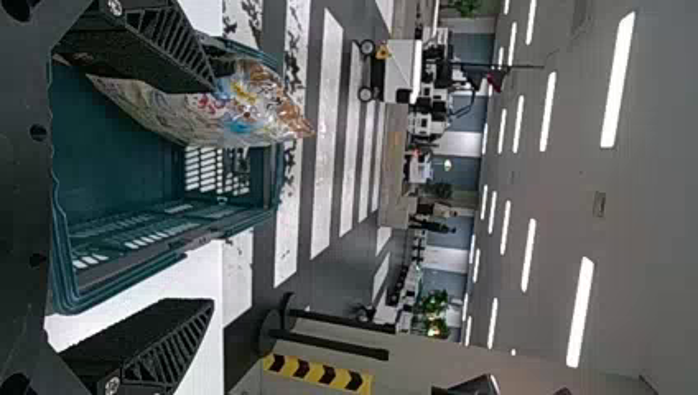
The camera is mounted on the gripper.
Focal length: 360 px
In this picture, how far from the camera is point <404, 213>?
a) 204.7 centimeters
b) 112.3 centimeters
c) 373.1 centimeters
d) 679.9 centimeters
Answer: d
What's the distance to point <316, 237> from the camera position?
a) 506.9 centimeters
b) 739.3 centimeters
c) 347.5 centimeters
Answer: c
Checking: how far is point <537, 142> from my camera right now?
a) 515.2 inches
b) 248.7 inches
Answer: b
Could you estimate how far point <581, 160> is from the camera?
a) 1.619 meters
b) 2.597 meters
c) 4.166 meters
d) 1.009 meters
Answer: c
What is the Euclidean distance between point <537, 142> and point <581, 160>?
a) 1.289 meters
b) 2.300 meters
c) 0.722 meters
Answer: b
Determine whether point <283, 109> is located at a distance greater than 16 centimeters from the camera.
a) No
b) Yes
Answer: b
